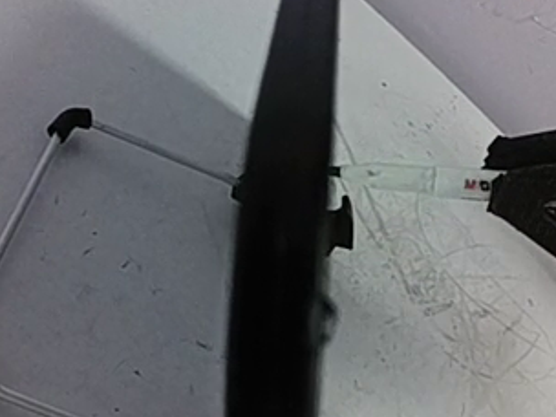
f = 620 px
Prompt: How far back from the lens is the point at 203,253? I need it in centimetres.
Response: The depth is 30.7 cm.

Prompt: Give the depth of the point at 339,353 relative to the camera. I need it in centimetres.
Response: Depth: 31.3 cm.

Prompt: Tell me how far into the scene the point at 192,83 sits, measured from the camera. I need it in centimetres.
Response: 39.0 cm from the camera.

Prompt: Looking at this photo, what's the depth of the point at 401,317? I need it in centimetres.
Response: 35.7 cm, roughly.

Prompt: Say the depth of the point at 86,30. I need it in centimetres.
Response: 36.8 cm.

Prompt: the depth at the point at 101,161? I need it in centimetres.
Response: Its depth is about 30.7 cm.

